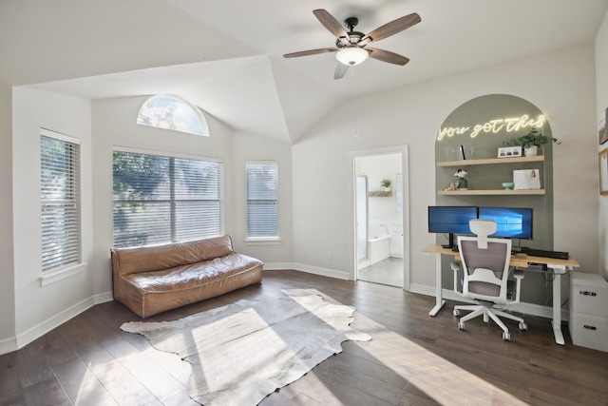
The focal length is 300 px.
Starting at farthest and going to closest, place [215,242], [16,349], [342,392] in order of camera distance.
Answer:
[215,242]
[16,349]
[342,392]

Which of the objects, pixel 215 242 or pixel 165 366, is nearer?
pixel 165 366

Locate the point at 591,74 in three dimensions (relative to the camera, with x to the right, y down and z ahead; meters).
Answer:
(3.07, -1.37, 3.17)

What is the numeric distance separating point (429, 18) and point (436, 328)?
3076 mm

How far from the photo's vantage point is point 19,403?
6.71ft

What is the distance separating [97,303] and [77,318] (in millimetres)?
471

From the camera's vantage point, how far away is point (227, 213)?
5.59 metres

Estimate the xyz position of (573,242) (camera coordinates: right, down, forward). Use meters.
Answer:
(2.96, 0.44, 3.26)

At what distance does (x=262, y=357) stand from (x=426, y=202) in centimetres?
299

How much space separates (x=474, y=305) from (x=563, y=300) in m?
0.89

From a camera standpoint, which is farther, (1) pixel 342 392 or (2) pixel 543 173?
(2) pixel 543 173

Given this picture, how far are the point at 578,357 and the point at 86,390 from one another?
13.0ft

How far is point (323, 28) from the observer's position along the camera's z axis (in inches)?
113

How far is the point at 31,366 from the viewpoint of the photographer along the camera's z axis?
2.49m

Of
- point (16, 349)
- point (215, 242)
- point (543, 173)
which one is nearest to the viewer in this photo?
point (16, 349)

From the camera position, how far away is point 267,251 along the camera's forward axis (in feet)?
18.8

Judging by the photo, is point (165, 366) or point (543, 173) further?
point (543, 173)

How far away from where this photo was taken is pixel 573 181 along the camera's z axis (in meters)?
3.24

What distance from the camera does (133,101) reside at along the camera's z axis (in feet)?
14.1

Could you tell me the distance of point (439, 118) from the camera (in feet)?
13.4

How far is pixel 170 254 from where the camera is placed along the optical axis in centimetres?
443

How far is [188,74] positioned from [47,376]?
3256 mm

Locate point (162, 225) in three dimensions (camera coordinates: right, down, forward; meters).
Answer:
(-2.25, 0.36, 4.73)
